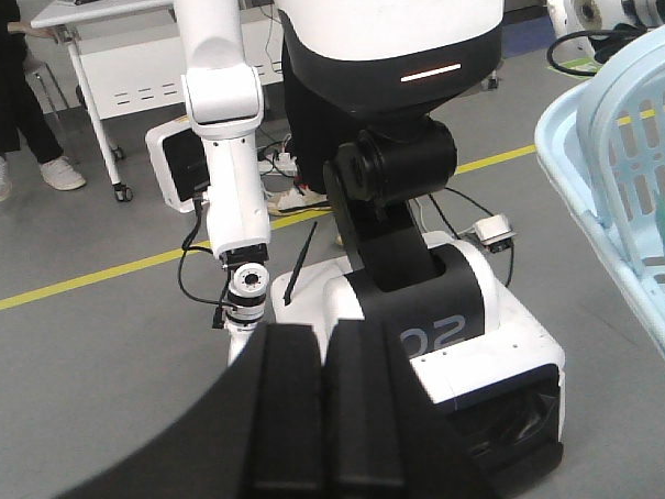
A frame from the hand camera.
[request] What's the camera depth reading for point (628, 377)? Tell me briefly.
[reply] Roughly 1262 mm.
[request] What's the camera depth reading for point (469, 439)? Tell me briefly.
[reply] Roughly 933 mm.
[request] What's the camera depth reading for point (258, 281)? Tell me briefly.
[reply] Roughly 800 mm.
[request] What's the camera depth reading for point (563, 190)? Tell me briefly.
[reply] Roughly 342 mm.
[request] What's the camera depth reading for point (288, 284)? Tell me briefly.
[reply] Roughly 1118 mm.
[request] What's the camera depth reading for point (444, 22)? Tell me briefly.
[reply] Roughly 615 mm.
